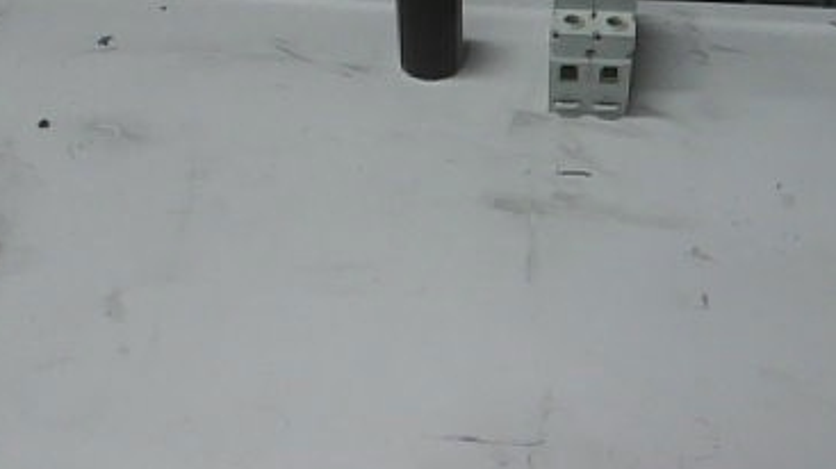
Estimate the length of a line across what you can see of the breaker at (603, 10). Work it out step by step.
True size ≈ 3.4 cm
Endpoints: (554, 8), (633, 12)
Size in pixels = √((633 − 554)² + (12 − 8)²) = 79 px
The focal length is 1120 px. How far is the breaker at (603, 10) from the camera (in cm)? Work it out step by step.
Depth = focal length × true size ÷ size in pixels = 1120 × 3.4 ÷ 79 = 48.2 cm
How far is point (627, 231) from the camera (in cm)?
46.1
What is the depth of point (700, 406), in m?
0.399
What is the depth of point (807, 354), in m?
0.416
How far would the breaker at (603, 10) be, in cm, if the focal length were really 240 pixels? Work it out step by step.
Depth = focal length × true size ÷ size in pixels = 240 × 3.4 ÷ 79 = 10.3 cm
